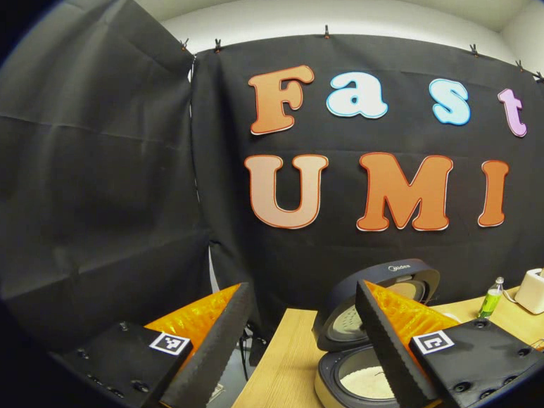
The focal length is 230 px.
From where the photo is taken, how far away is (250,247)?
0.99m

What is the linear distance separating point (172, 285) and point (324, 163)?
77.1 cm

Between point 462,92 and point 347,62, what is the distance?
522 mm

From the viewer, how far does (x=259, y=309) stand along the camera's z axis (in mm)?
1047

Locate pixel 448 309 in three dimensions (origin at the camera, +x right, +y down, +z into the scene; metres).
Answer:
(0.679, 0.505, 0.598)

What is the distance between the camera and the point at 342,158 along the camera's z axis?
0.76 meters

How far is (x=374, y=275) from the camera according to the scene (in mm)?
294

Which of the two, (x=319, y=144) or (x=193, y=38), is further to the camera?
(x=193, y=38)

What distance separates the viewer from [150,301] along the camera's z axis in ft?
2.04

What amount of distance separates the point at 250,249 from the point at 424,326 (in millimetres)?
943

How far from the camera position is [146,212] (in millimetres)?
691

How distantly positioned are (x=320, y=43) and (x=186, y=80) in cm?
68.0

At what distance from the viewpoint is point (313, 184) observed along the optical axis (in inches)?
31.85

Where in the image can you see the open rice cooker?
(359,382)

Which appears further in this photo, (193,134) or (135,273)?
(193,134)

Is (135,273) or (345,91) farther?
(345,91)

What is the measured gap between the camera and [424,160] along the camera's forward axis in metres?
0.65

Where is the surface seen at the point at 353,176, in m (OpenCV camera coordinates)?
(0.286, -0.106, 0.748)
